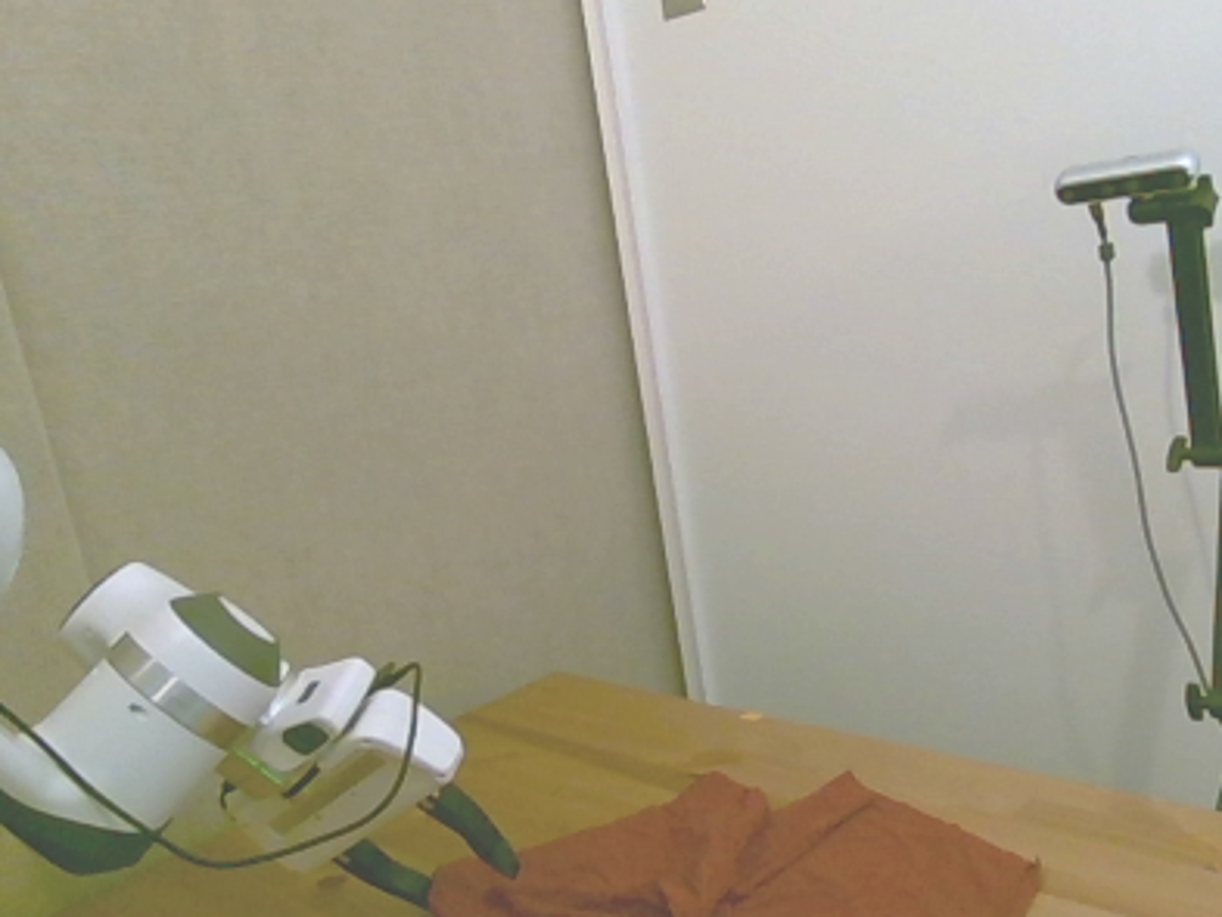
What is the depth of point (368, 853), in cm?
93.5
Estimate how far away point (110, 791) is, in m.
0.717
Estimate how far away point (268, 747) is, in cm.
83.3
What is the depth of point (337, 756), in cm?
84.6
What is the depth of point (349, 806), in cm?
88.6
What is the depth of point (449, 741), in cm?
86.1
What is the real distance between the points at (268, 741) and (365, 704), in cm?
6.6
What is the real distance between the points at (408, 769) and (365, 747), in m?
0.033
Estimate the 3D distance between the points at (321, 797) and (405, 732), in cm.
10.4
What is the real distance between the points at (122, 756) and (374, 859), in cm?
26.0
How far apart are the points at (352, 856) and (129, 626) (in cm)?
26.7
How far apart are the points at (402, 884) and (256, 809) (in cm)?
12.3
